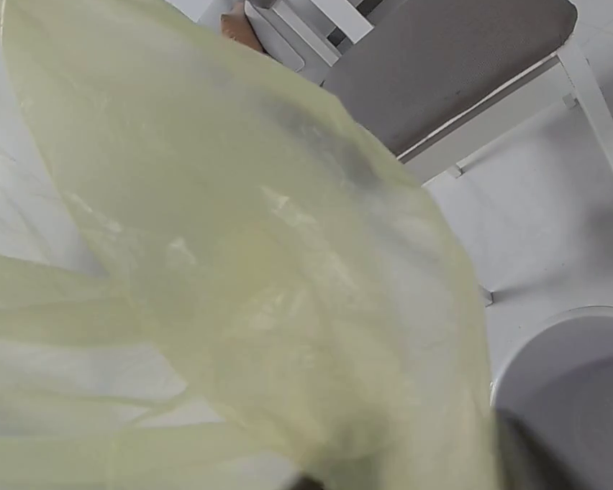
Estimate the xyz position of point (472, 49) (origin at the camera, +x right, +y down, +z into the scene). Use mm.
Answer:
(152, -194, 312)

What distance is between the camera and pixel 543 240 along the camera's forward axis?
61.6 centimetres

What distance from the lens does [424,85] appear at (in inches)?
13.98

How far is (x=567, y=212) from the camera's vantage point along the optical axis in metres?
0.592

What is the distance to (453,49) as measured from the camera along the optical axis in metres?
0.339

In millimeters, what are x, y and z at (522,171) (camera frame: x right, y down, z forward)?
(468, -165, 719)

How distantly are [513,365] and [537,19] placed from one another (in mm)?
366

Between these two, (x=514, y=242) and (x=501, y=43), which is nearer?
(x=501, y=43)

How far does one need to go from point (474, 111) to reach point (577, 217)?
0.416 meters

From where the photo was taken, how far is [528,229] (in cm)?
65.4

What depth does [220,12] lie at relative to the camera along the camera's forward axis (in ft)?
5.968

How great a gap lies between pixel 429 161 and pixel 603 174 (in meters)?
0.444

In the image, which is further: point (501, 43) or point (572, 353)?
point (572, 353)

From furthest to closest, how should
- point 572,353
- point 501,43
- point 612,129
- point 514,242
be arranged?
point 514,242, point 572,353, point 612,129, point 501,43

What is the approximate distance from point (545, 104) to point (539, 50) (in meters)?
0.080

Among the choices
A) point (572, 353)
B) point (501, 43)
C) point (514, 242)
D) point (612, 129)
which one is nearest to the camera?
point (501, 43)

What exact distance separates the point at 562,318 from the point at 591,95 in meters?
0.248

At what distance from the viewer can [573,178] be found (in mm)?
603

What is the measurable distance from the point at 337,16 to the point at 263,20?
34.6 centimetres

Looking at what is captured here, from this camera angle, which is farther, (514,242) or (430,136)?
(514,242)

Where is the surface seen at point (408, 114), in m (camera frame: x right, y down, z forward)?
(0.098, -0.133, 0.357)

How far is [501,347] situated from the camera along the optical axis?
2.000 ft

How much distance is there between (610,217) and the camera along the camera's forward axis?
51.0cm
